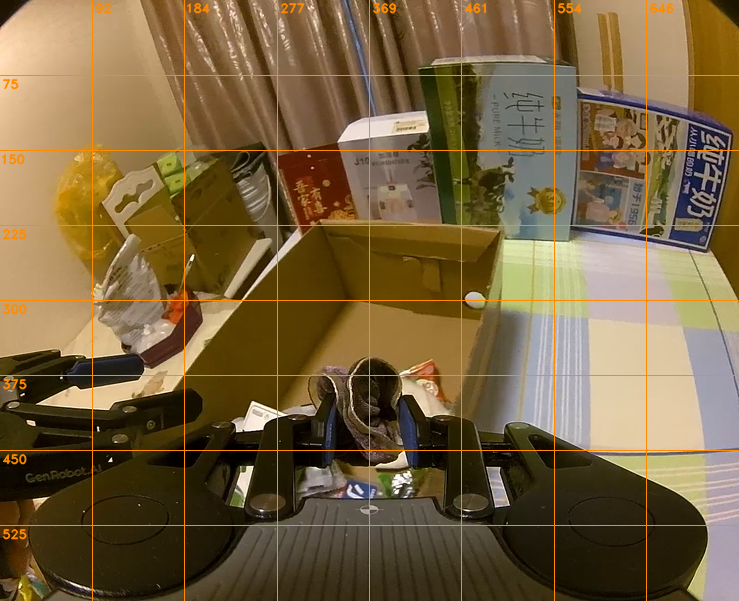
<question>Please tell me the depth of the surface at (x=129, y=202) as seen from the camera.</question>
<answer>About 1.099 metres.</answer>
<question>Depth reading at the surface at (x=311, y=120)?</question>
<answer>About 1.336 metres.</answer>
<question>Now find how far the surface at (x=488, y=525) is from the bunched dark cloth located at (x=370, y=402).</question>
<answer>About 0.086 metres.</answer>
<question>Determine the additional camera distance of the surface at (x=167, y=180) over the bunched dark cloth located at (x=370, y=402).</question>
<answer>About 1.029 metres.</answer>
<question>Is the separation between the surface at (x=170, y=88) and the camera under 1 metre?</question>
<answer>No.</answer>
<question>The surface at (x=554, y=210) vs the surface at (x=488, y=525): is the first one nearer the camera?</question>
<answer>No.</answer>
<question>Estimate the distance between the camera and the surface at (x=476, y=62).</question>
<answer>About 0.324 metres.</answer>
